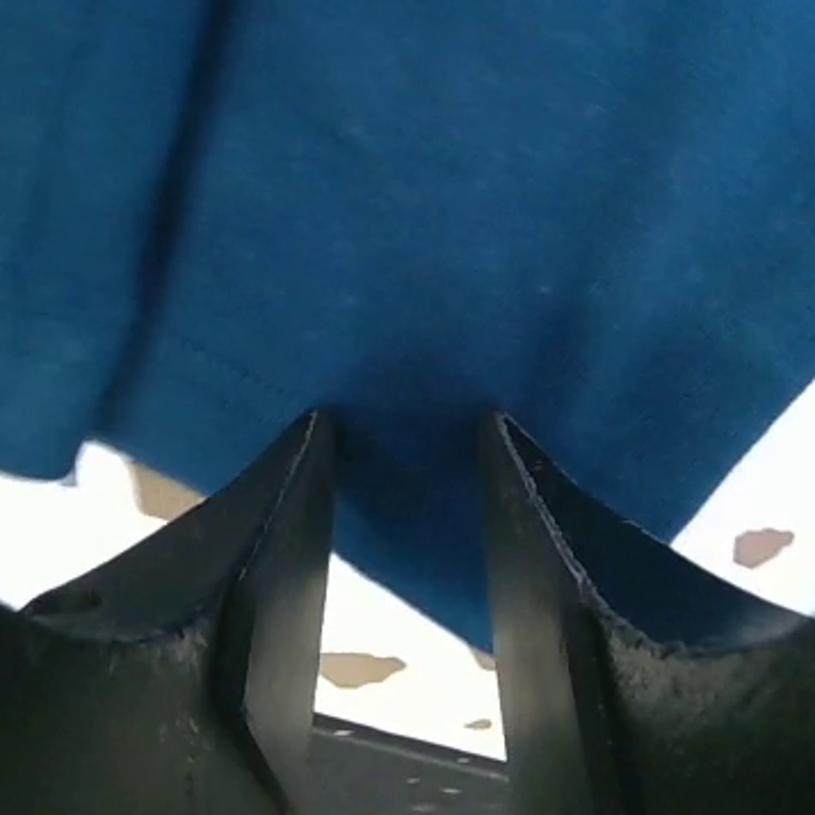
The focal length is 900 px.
- Straight-line distance, gripper fingertips to the navy cloth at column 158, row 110 in cm? Number only.
= 6.4
